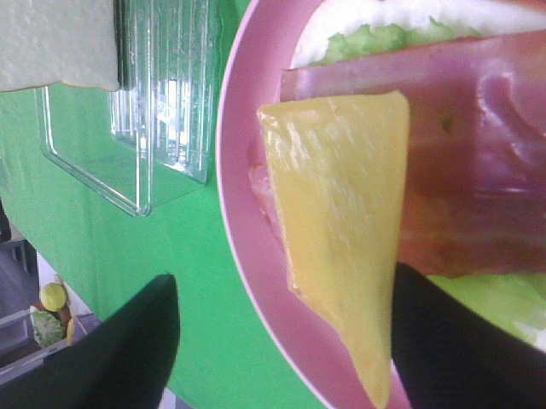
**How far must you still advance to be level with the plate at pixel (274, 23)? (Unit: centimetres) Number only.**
8.2

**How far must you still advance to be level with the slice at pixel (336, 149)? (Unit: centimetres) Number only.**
0.7

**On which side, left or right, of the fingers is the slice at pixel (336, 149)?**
right

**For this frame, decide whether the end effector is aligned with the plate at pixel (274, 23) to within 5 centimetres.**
no

